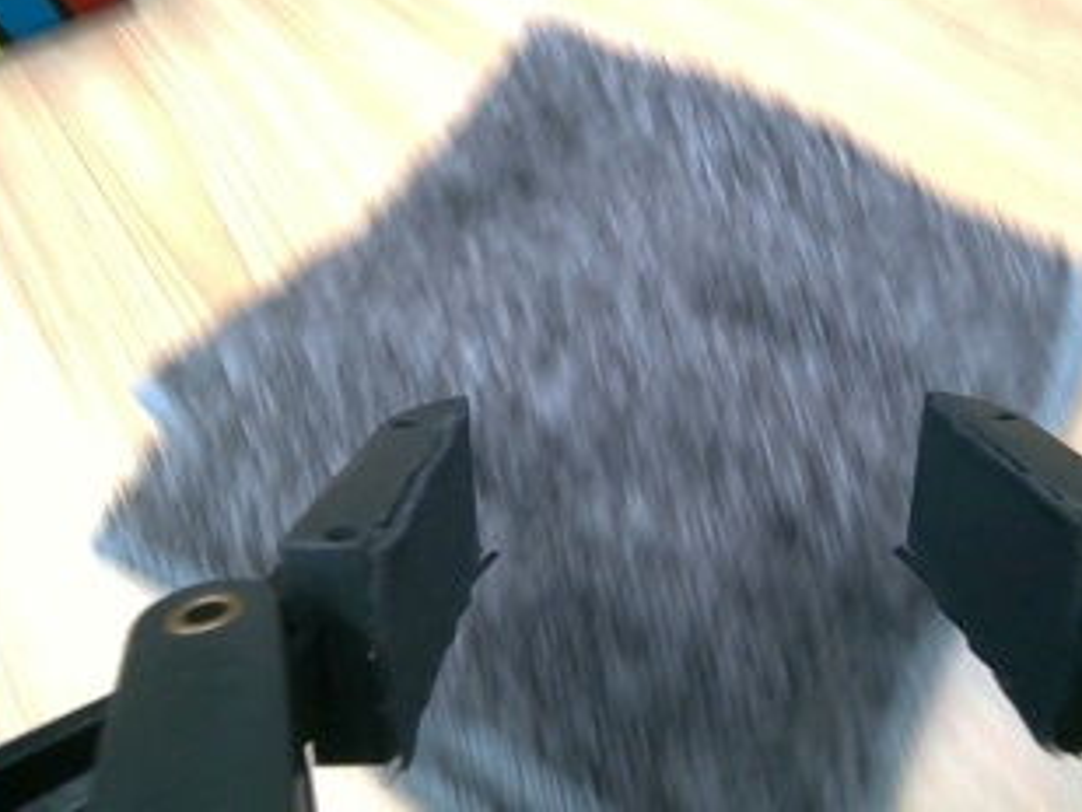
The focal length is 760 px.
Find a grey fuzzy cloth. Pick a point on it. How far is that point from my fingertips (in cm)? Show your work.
Where the fingertips would meet: at (692, 436), depth ~ 11.2 cm
Grey fuzzy cloth: at (691, 295), depth ~ 17.9 cm
Ahead = object depth - fingertip depth = 17.9 - 11.2 = 6.7 cm
Right of the fingertips ~ 0.5 cm
Down from the fingertips ~ -2.9 cm
Total distance = sqrt(ahead**2 + right**2 + down**2) = sqrt(6.7**2 + 0.5**2 + (-2.9)**2) = 7.3 cm
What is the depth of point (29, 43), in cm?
23.2
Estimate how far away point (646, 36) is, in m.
0.232
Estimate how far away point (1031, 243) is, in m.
0.187
